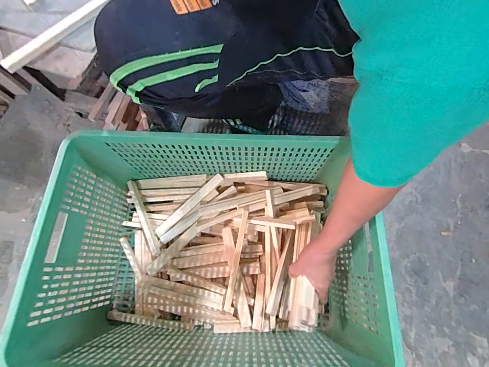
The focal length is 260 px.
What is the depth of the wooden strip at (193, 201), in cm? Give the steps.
Opposite edges: (156, 234), (222, 176)
Physical span ≈ 23.6 cm
Span in pixels = √((222 − 156)² + (234 − 176)²) = 88 px
Distance from the camera = focal length × physical span / span in pixels = 260 × 23.6 / 88 = 69.7 cm
